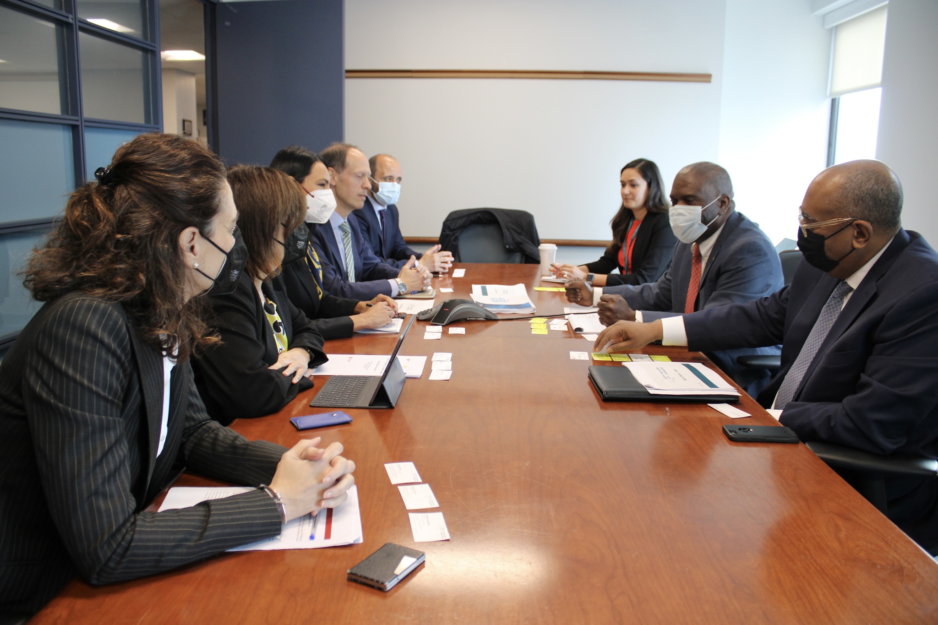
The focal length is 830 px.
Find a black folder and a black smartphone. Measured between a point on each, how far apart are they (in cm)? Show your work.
Black folder: at (634, 391), depth ~ 178.3 cm
Black smartphone: at (760, 434), depth ~ 158.6 cm
Gap across the image ~ 21.0 cm
Depth gap = 178.3 - 158.6 = 19.7 cm
Distance = sqrt(gap across the image**2 + depth gap**2) = sqrt(21.0**2 + 19.7**2) = 28.8 cm
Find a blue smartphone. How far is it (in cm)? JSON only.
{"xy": [320, 420], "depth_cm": 162.1}
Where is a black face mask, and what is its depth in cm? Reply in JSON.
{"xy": [228, 267], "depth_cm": 137.9}
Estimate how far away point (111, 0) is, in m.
3.283
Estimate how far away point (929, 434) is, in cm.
168.2
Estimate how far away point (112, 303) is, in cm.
119.9
